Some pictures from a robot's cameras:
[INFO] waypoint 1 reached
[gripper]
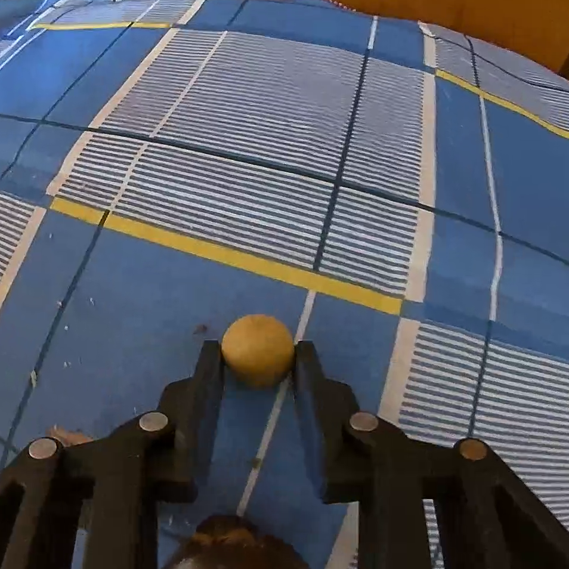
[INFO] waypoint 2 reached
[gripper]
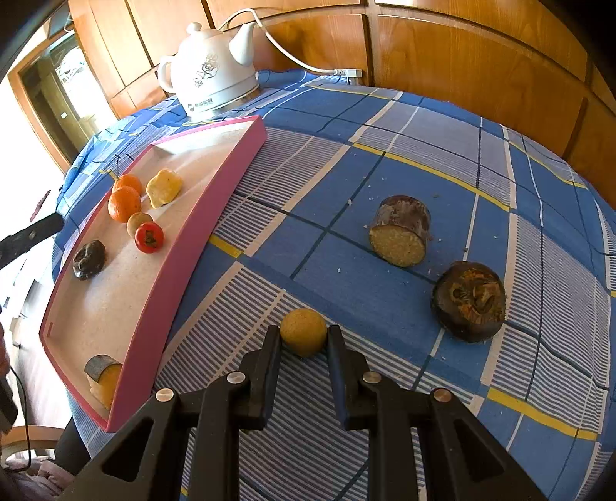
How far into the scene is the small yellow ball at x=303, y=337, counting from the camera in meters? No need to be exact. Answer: That's 0.11 m.
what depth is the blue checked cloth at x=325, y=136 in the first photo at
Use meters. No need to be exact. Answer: The blue checked cloth at x=325, y=136 in the first photo sits about 0.17 m away.
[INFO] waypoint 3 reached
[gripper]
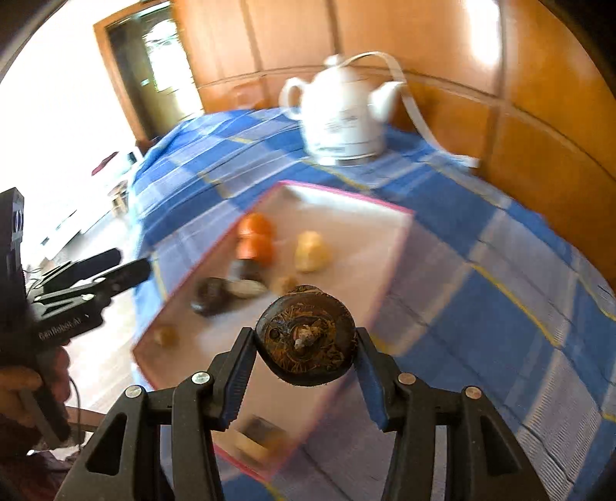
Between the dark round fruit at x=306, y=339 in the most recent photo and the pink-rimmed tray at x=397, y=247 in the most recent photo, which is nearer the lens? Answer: It's the dark round fruit.
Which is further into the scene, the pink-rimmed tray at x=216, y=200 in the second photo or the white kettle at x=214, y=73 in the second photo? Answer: The white kettle.
